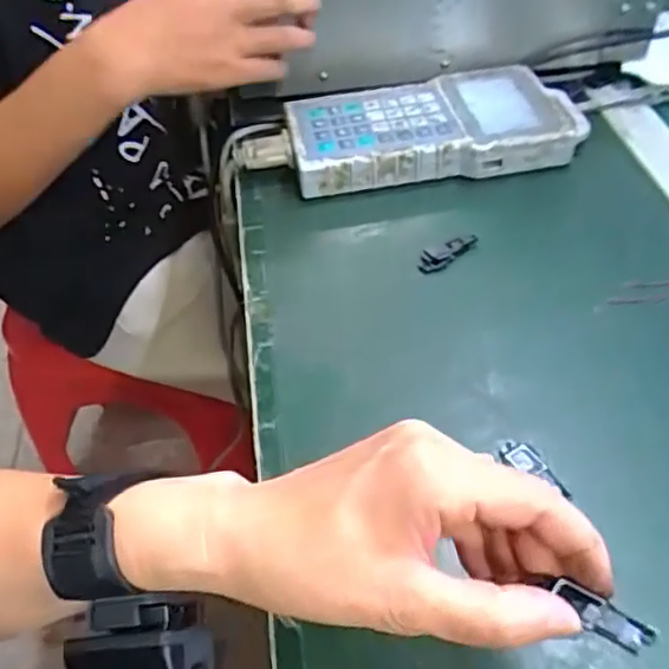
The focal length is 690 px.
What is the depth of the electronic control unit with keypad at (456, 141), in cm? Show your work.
Edges: (292, 154), (583, 114)
True size ≈ 22.6 cm
Apparent size = √((583 - 292)² + (154 - 114)²) = 294 px
Depth = focal length · true size / apparent size = 690 · 22.6 / 294 = 53.0 cm
